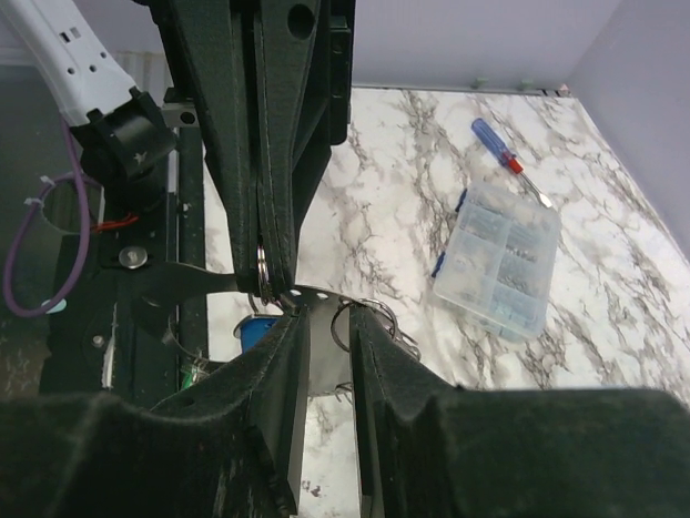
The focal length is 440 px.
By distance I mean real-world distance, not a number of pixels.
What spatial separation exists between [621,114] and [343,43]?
811 millimetres

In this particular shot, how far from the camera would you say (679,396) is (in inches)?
21.08

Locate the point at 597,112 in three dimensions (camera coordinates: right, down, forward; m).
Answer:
(0.483, -0.280, 0.823)

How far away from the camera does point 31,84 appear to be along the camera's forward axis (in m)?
0.605

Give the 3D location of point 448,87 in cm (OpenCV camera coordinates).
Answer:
(19.9, -33.1, 83.3)

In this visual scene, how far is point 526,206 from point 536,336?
20.7cm

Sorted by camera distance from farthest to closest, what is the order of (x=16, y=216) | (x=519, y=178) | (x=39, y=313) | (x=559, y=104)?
(x=559, y=104) > (x=519, y=178) > (x=16, y=216) > (x=39, y=313)

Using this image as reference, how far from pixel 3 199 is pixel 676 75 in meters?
0.967

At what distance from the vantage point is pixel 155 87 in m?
0.654

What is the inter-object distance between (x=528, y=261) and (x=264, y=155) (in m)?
0.500

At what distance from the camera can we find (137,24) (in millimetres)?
650

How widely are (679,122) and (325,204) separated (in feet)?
1.903

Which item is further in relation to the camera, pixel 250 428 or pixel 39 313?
pixel 39 313

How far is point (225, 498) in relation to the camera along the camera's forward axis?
0.207 ft

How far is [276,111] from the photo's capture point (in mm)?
131

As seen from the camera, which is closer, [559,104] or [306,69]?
[306,69]

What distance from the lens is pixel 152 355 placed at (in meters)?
0.449

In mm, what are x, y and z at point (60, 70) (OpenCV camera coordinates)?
(-249, -165, 378)

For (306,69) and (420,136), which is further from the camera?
(420,136)

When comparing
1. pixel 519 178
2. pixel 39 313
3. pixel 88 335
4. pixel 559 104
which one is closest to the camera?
pixel 39 313

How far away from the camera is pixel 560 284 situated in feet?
1.950

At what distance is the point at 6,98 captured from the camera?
0.584m

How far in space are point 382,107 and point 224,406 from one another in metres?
0.713
